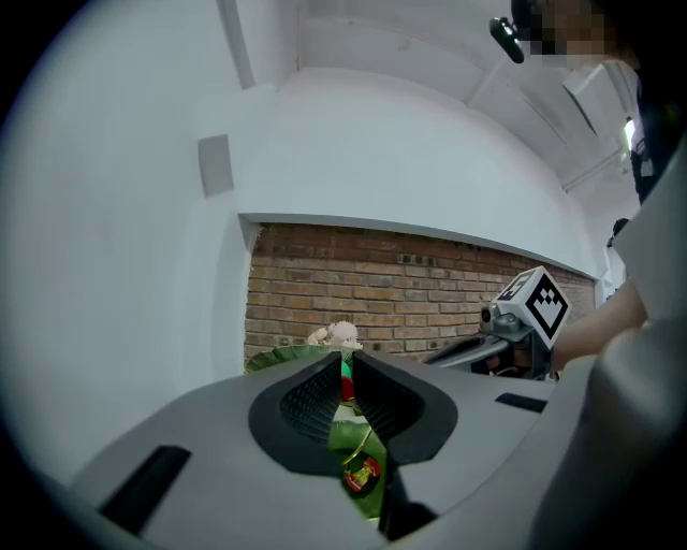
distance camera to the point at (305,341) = 64.6 centimetres.
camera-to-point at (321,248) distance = 72.1 centimetres.
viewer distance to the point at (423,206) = 63.8 centimetres.
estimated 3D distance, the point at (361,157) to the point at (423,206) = 35.9 centimetres.
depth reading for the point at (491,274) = 79.2 centimetres.
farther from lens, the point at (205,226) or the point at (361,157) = The point at (361,157).
